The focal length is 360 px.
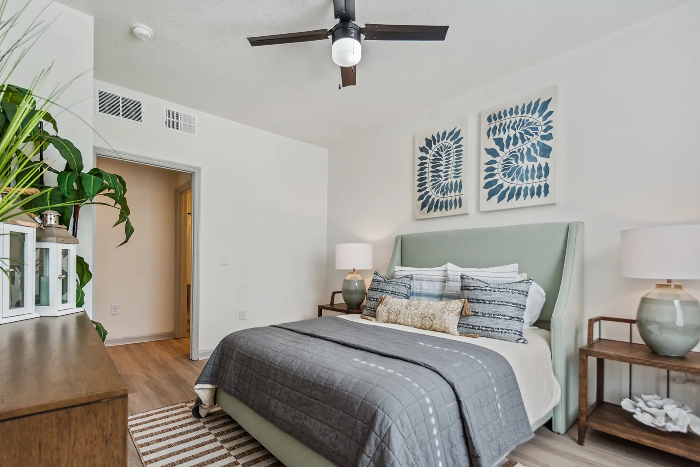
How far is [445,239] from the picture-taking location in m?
3.30

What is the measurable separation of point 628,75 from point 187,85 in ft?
11.1

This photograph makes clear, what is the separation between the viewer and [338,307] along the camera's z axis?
12.7 feet

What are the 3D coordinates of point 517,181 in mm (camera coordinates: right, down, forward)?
(1355, -418, 2934)

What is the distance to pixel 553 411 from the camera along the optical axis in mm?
2207

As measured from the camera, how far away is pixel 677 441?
183 cm

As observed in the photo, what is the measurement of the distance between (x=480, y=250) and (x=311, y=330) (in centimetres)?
158

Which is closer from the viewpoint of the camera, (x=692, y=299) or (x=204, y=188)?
(x=692, y=299)

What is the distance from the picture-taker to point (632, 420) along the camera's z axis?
2066mm

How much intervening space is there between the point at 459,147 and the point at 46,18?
10.2 feet

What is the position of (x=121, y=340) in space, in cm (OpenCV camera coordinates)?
(-272, 127, 431)

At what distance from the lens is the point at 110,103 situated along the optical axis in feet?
10.5

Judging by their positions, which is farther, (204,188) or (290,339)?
(204,188)

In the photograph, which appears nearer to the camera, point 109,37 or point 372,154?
point 109,37

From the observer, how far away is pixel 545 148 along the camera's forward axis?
278cm

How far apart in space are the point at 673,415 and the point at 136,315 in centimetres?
502

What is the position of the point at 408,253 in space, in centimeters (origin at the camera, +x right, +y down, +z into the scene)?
(58, 20, 362)

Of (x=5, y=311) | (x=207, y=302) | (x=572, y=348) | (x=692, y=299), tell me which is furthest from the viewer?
(x=207, y=302)

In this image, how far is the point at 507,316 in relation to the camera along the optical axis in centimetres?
226

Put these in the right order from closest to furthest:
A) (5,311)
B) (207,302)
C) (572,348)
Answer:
(5,311), (572,348), (207,302)

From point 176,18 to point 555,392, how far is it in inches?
130

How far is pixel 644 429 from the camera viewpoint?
1.96 meters

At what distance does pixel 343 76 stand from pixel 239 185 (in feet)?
6.81
